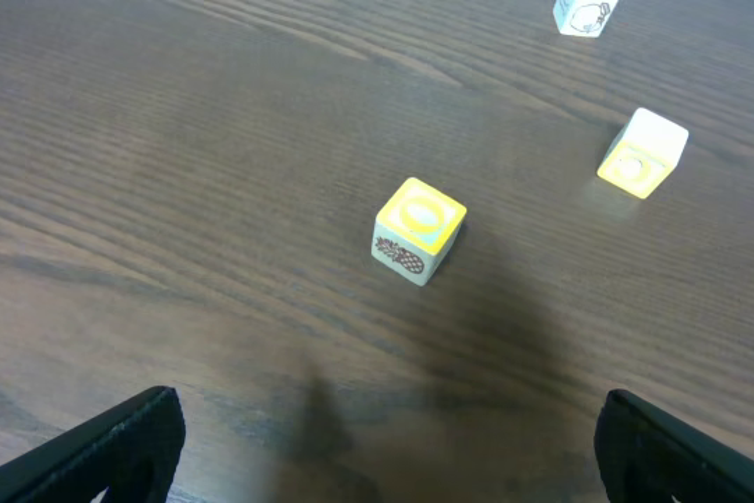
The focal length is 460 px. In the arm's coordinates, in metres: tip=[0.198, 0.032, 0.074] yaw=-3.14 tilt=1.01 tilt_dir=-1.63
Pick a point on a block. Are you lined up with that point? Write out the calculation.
Block: at (420, 215)
Where the gripper would land if lowered straight down: (357, 462)
Gap right in the picture ≈ 0.021 m
Gap up in the picture ≈ 0.092 m
Picture right, in the arm's axes = (cos(yaw), sin(yaw)) = (cos(-3.14), sin(-3.14)) = (-1.000, -0.002)
Picture up, in the arm's axes = (-sin(yaw), cos(yaw)) = (0.002, -1.000)
Move = gap right * picture right + gap up * picture up = 0.021 * (-1.000, -0.002) + 0.092 * (0.002, -1.000) = (-0.021, -0.092) m
Goal = tip + move = (0.198, 0.032) + (-0.021, -0.092) = (0.177, -0.060) m
Length of the move = sqrt((-0.021)^2 + (-0.092)^2) = 0.094 m
Lined up (within 0.02 m)? 0.094 >= 0.02, so no
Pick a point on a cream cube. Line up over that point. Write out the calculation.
Cream cube: at (592, 20)
Where the gripper would land if lowered straight down: (357, 462)
Gap right in the picture ≈ 0.149 m
Gap up in the picture ≈ 0.281 m
Picture right, in the arm's axes = (cos(yaw), sin(yaw)) = (cos(-3.14), sin(-3.14)) = (-1.000, -0.002)
Picture up, in the arm's axes = (-sin(yaw), cos(yaw)) = (0.002, -1.000)
Move = gap right * picture right + gap up * picture up = 0.149 * (-1.000, -0.002) + 0.281 * (0.002, -1.000) = (-0.148, -0.281) m
Goal = tip + move = (0.198, 0.032) + (-0.148, -0.281) = (0.050, -0.249) m
Length of the move = sqrt((-0.148)^2 + (-0.281)^2) = 0.318 m
Lined up already (within 0.02 m)? 0.318 >= 0.02, so no
